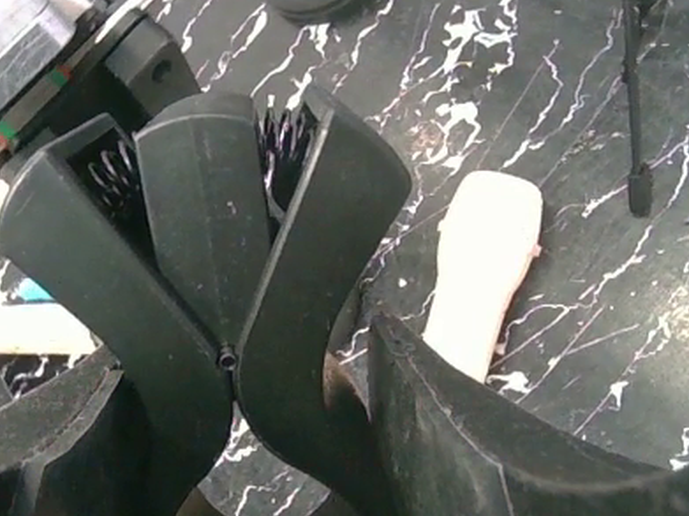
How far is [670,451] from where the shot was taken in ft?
1.055

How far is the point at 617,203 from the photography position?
35.2 cm

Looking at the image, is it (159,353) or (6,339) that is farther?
(6,339)

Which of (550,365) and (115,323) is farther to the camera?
(550,365)

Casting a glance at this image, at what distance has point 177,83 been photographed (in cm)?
21.6

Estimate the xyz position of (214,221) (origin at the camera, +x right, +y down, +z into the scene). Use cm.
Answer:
(-2.0, -0.6, 10.3)

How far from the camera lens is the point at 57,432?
0.261ft

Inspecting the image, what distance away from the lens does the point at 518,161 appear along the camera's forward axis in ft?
1.249

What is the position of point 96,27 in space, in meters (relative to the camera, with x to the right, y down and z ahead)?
(-0.076, -0.071, 0.204)

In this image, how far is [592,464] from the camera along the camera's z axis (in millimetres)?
72

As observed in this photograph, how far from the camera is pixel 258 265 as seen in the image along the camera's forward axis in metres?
0.105

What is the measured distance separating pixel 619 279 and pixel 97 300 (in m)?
0.297

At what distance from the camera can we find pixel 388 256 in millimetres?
409

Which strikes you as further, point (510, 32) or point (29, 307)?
point (29, 307)

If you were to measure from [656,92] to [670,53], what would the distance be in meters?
0.021

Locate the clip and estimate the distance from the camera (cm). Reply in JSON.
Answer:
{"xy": [221, 229], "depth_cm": 10.3}

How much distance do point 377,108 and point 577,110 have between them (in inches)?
4.67

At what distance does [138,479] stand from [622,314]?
28.6 cm
